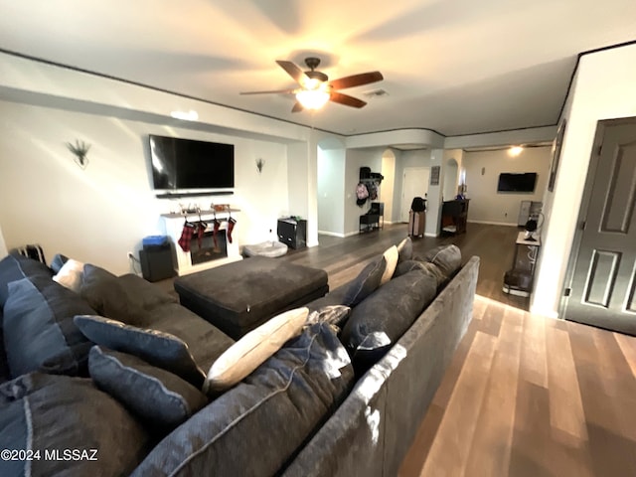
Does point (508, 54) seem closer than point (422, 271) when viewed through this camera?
No

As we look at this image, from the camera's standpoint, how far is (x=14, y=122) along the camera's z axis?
9.79 feet

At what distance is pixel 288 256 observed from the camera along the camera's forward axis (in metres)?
5.20

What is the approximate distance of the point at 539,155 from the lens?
7746 millimetres

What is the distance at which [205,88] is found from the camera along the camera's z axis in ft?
10.9

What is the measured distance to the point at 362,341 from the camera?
1177 mm

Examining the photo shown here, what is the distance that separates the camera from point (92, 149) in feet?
11.5

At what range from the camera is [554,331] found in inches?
102

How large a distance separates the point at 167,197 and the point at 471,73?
427 centimetres

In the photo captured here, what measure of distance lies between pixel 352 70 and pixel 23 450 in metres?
3.29

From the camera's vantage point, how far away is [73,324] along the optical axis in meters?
1.13

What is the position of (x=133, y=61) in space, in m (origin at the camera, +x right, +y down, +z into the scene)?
(-1.74, -1.67, 2.59)

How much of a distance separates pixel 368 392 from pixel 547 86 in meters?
4.15

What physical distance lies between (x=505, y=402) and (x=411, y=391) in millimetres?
991

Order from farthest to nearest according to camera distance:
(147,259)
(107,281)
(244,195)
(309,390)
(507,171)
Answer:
(507,171), (244,195), (147,259), (107,281), (309,390)

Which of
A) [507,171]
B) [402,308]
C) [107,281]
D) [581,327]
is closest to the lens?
[402,308]

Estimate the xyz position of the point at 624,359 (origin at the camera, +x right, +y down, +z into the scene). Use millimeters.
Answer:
(2446, 963, 2193)

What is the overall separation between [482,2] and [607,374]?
2.76 meters

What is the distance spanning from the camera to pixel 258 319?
2.15m

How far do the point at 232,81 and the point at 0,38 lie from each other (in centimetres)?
181

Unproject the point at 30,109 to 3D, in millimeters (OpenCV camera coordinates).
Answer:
(-3190, -1427, 3049)

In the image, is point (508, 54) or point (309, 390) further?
point (508, 54)

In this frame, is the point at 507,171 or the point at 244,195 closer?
the point at 244,195
